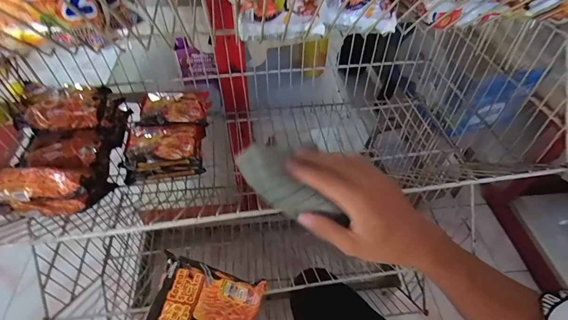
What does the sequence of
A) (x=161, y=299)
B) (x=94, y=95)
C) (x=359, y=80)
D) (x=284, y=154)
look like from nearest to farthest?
(x=161, y=299) → (x=284, y=154) → (x=94, y=95) → (x=359, y=80)

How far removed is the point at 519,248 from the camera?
49.21 inches

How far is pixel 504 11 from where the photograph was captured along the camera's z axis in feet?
1.217

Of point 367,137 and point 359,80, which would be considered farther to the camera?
point 367,137

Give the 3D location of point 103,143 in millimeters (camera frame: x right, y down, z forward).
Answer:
(-338, -30, 585)

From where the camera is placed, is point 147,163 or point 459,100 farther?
point 459,100

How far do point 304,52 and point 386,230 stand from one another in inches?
18.37

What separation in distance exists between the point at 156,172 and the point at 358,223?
1.371 ft

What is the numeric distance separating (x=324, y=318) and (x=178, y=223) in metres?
0.416

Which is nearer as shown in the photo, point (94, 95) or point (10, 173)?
point (10, 173)

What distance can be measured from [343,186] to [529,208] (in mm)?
1338

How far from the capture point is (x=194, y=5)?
1.864ft

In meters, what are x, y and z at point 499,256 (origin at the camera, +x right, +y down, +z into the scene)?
(0.888, 0.396, 1.286)

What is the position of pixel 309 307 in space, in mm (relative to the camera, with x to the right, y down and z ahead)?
(53, 310, 659)

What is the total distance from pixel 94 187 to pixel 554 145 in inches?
29.19

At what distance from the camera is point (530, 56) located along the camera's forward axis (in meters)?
0.514

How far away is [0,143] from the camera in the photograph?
519 millimetres

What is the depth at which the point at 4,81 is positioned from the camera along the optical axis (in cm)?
55.6

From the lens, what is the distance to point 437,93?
2.516 ft

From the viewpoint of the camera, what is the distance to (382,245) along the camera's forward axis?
314mm

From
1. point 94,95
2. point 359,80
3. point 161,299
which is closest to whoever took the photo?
point 161,299

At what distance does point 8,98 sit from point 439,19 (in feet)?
2.352

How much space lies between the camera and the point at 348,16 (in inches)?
14.24
